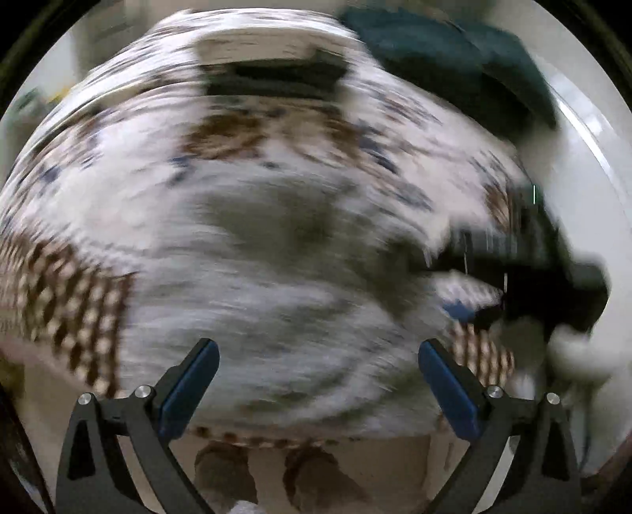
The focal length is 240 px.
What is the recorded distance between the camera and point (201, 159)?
0.33 metres

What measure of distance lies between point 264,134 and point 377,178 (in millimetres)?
213

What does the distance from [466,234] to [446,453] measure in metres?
1.03

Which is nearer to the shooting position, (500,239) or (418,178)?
(500,239)

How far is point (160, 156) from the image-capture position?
31.7 cm

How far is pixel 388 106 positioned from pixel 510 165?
1.777 ft

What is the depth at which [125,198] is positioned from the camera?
0.28m

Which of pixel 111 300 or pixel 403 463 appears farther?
pixel 403 463

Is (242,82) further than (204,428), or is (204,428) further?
(242,82)

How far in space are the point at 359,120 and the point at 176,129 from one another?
1.228 feet

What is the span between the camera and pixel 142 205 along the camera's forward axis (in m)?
0.28

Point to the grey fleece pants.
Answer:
(277,277)

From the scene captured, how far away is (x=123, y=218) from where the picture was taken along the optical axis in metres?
0.27

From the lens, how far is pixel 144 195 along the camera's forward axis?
0.29m

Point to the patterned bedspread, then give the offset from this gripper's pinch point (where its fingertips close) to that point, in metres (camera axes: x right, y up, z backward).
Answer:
[119, 166], offset (-0.348, 0.213, -0.162)

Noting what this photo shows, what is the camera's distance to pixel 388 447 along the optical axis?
799mm

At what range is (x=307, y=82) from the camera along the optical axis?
407 mm

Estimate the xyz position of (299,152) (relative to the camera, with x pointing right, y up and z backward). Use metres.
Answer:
(-0.029, 0.191, -0.371)

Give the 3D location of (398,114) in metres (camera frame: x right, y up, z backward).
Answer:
(0.212, 0.398, -0.510)
